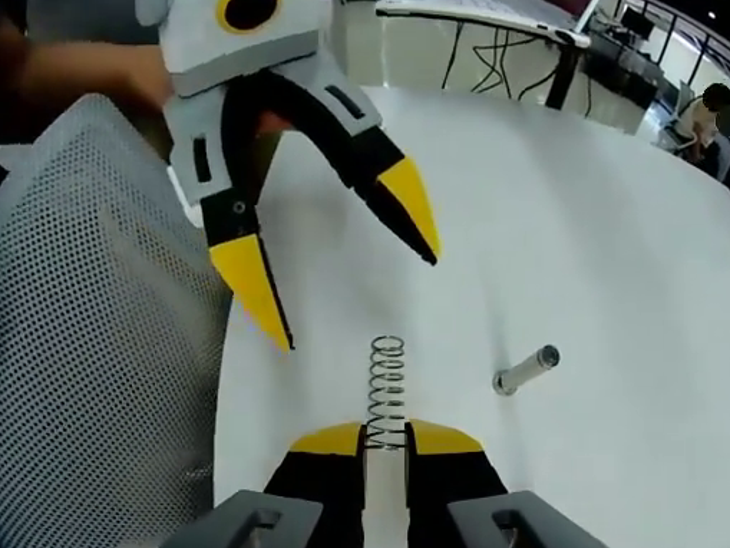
Input: depth of the spot at (293, 59)
Measure in cm.
Output: 12.6
Input: Depth check: is the spot at (356, 373) in front of the spot at (366, 291) from the camera's point of view? Return a boolean.
Output: true
Input: Tell me how far into the scene the spot at (538, 228) sits, measured from the camera. Measure in cm.
Output: 23.9
Input: I need the actual distance from the spot at (238, 307) to the spot at (174, 289), not the on-screen one. Measure in cm.
Output: 5.1
Input: Tell me the distance from the camera to the spot at (512, 339). Measure in cm.
Output: 18.6
Input: Along the viewing direction, how far away is the spot at (238, 307) (cm)?
Output: 20.6
Input: how far between the spot at (293, 59) and the spot at (538, 228)
Measure in cm.
Output: 23.3
Input: Estimate the distance that separates the spot at (356, 373) and the spot at (366, 291). Measure in cm.
Output: 5.7
